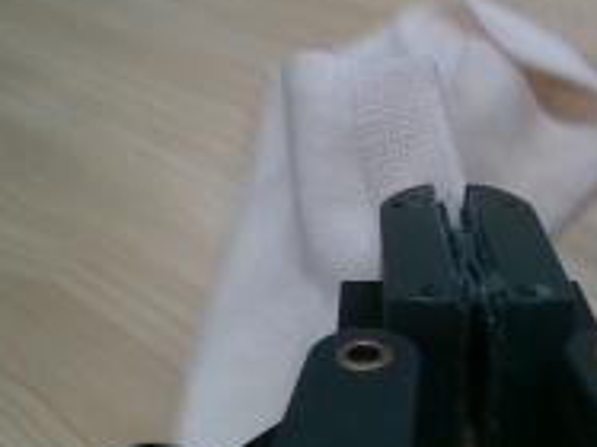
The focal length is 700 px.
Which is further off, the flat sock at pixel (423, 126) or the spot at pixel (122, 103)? The spot at pixel (122, 103)
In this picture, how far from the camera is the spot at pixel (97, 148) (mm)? About 201 mm
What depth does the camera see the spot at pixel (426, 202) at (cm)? About 9.2 cm
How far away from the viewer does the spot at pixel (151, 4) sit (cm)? About 23.1 cm
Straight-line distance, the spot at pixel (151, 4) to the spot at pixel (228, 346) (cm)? About 14.0 cm
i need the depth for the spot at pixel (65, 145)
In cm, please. About 20.5 cm
